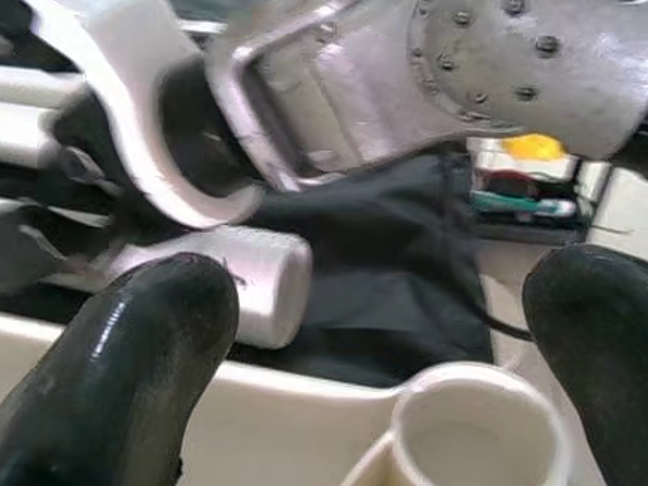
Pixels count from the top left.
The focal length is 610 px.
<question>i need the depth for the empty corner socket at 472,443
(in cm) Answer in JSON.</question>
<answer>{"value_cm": 19.9}</answer>
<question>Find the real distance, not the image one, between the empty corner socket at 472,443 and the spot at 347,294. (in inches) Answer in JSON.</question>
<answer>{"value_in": 4.5}</answer>
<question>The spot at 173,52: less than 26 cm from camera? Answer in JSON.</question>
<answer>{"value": true}</answer>
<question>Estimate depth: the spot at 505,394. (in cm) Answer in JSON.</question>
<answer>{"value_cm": 21.0}</answer>
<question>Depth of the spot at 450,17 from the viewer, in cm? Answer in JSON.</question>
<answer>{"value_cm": 15.3}</answer>
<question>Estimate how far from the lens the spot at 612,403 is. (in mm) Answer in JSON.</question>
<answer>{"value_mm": 77}</answer>
